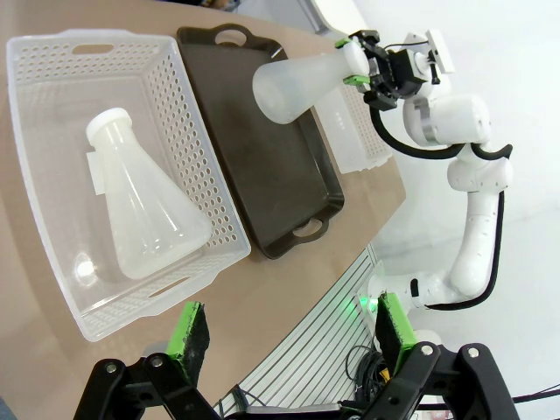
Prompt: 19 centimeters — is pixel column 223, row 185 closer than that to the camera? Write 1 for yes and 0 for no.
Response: 0

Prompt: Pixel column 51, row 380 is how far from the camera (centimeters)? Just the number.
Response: 22.3

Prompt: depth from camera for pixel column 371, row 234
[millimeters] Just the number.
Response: 782

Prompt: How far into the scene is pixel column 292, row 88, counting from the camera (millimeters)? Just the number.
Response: 451

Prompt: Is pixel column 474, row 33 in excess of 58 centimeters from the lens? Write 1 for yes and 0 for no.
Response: 1

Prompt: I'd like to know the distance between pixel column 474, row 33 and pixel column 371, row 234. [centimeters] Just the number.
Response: 114.2

